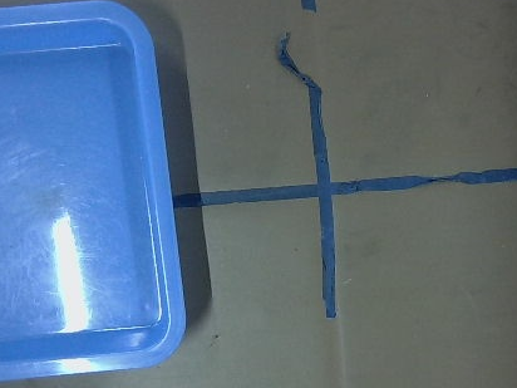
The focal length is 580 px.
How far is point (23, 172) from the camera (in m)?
0.44
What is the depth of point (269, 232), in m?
0.45
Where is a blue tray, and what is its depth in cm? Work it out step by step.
Position in the image: (57, 271)
Opposite edges: (27, 6), (59, 373)
Size in pixels = sqrt((59 - 27)^2 + (373 - 6)^2) = 368 px
True size ≈ 25.9 cm
Distance from the camera = focal length * true size / size in pixels = 580 * 25.9 / 368 = 40.8 cm
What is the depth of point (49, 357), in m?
0.43
